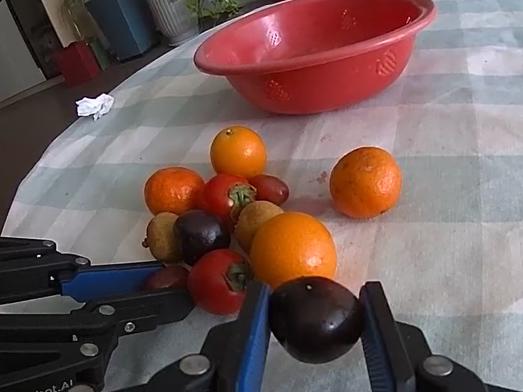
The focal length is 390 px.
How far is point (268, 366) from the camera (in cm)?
15.2
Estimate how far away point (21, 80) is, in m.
2.868
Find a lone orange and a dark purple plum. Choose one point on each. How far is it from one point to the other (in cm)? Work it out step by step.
Lone orange: pixel (366, 181), depth ≈ 18.6 cm
Dark purple plum: pixel (315, 319), depth ≈ 10.4 cm
Difference across the image ≈ 4.8 cm
Depth difference = 18.6 - 10.4 = 8.2 cm
Total distance = sqrt(difference across the image^2 + depth difference^2) = sqrt(4.8^2 + 8.2^2) = 9.5 cm
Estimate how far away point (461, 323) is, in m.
0.146
